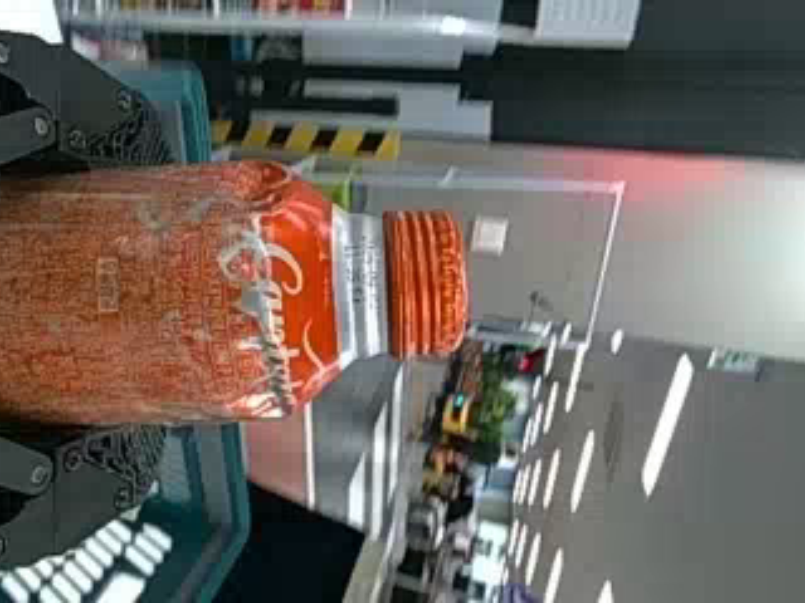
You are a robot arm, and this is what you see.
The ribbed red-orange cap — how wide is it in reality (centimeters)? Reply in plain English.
Somewhere near 1.9 centimetres.

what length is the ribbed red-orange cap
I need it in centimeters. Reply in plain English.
Approximately 3.6 centimetres.

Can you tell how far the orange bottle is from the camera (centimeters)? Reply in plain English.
About 11.7 centimetres from the camera.

